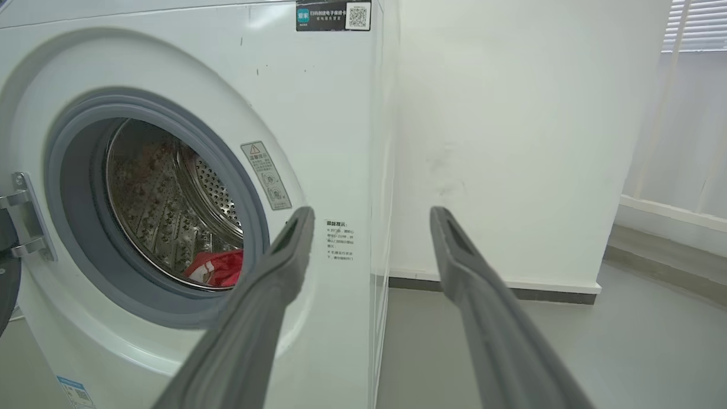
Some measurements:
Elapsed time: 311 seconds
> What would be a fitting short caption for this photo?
Gripper facing an open washer
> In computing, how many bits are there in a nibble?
Four bits
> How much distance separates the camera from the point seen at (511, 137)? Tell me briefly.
81.7 centimeters from the camera.
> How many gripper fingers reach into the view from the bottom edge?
Two gripper fingers reach into the view.
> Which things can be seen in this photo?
A white washing machine with red fabric inside, two gripper fingers, pale walls, a grey floor and part of a window blind.
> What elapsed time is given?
311 seconds
